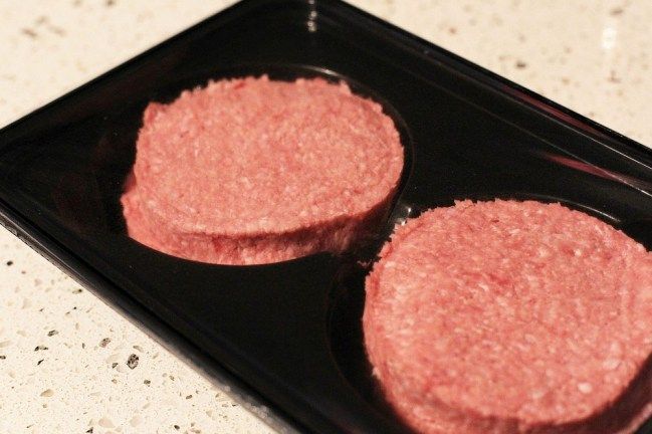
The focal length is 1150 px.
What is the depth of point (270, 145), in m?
0.433
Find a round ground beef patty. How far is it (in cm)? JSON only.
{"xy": [260, 171], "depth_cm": 42.3}
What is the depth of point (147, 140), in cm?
43.9
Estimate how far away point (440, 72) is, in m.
0.448
